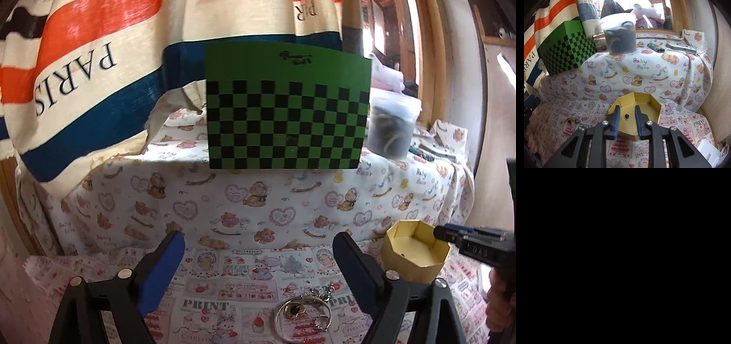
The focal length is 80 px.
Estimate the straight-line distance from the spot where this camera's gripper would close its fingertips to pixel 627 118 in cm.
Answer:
8.4

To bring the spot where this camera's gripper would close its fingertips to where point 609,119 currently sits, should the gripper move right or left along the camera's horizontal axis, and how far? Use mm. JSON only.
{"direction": "left", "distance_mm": 23}

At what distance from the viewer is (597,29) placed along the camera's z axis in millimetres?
173

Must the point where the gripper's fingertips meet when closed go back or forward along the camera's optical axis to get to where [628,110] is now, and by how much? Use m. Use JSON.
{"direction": "forward", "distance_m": 0.092}

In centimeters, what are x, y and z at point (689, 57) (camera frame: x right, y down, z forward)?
(15.7, -7.6, 14.7)

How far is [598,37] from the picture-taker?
0.822 feet

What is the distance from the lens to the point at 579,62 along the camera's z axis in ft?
0.570

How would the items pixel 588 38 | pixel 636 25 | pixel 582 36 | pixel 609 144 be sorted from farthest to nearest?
pixel 636 25, pixel 588 38, pixel 582 36, pixel 609 144

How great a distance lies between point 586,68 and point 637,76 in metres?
0.143

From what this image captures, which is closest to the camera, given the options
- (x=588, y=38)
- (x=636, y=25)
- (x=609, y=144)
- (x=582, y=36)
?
(x=609, y=144)

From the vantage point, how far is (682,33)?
21.7 cm

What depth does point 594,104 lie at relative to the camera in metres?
0.254

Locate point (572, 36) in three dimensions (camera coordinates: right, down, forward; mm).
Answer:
(-133, -122, 129)

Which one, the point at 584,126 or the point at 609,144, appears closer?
the point at 609,144

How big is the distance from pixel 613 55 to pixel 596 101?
0.554ft

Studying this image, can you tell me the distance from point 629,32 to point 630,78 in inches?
4.63

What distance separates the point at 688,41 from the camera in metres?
0.191

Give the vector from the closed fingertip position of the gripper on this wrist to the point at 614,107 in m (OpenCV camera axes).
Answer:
(-0.036, 0.018, 0.077)

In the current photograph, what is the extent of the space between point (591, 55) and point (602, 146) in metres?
0.261

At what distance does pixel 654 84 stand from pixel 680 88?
9.1 centimetres

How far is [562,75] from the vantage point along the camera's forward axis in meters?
0.208

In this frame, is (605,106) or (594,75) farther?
(605,106)

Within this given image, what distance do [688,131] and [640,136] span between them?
18.8cm

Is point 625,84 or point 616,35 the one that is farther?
point 625,84

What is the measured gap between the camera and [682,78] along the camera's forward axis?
18.9 cm

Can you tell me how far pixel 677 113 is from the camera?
0.197 metres

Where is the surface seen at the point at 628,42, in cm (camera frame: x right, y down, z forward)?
(0.2, -10.8, 16.8)
